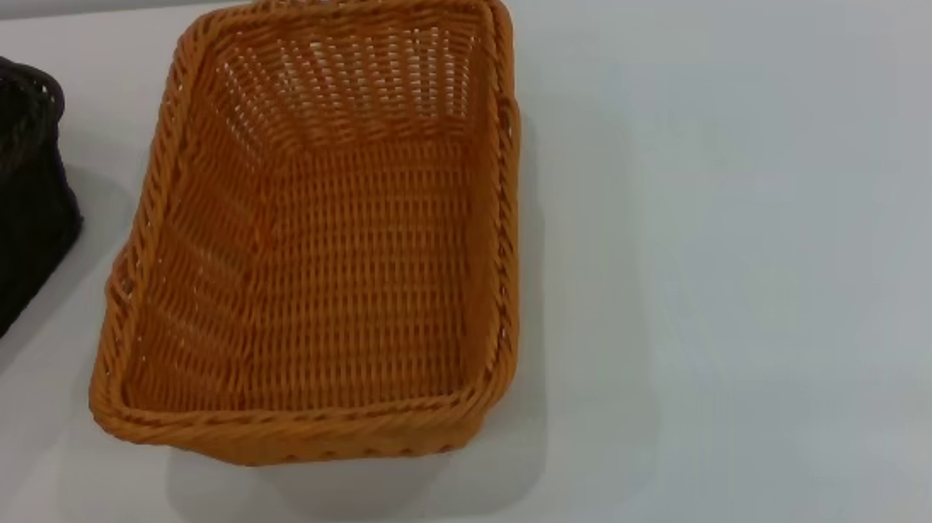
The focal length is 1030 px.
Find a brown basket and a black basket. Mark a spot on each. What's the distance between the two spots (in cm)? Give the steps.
Brown basket: pixel (312, 302), depth ~ 60.0 cm
Black basket: pixel (40, 213), depth ~ 61.3 cm
Offset in the image plane ~ 16.9 cm
Depth offset = 61.3 - 60.0 = 1.3 cm
Total distance = sqrt(offset in the image plane**2 + depth offset**2) = sqrt(16.9**2 + 1.3**2) = 16.9 cm
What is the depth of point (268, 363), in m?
0.58
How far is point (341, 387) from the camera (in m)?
0.57
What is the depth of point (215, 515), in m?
0.54
